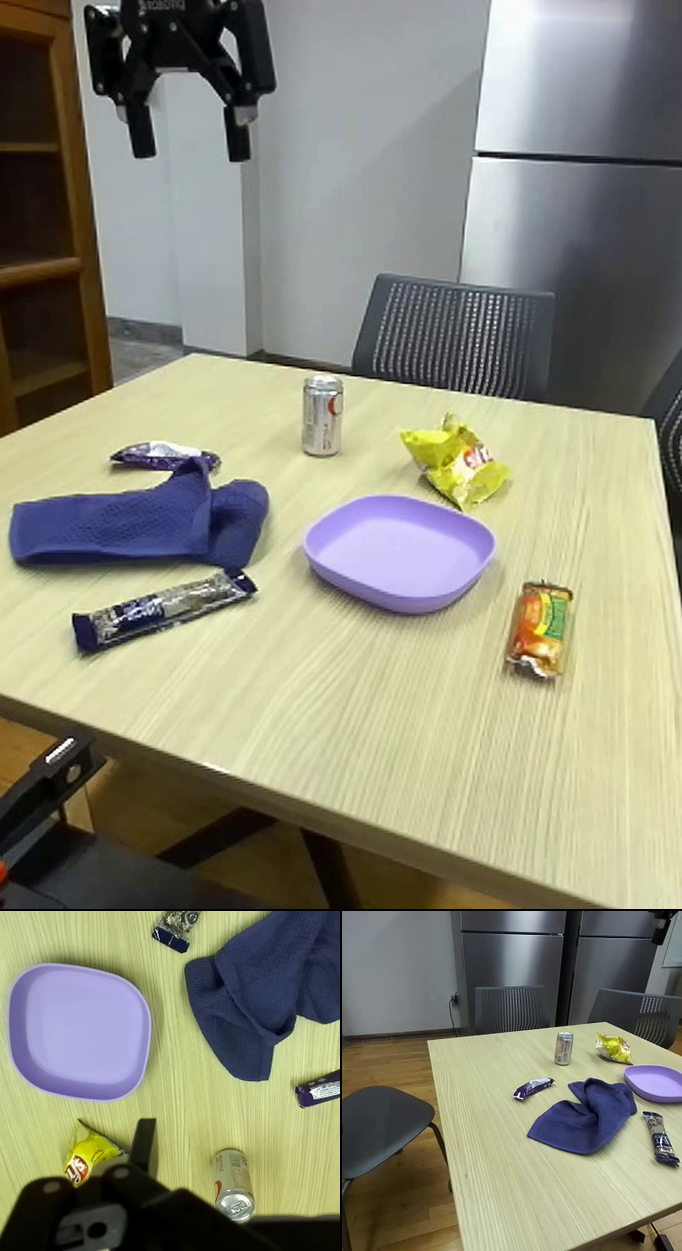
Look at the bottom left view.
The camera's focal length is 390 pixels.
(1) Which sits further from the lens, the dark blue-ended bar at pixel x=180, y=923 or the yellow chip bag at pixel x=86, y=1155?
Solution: The yellow chip bag is the more distant one.
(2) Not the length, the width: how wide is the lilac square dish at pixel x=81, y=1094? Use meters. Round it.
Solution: Probably around 0.19 m.
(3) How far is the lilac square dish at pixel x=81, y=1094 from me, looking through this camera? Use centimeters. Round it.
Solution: That's 57 cm.
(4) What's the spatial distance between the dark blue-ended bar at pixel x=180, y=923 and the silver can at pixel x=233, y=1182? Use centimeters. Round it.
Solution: They're about 35 cm apart.
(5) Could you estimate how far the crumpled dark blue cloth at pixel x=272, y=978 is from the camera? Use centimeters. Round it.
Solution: Estimated at 46 cm.
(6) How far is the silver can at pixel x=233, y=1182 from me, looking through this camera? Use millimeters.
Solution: The depth is 559 mm.
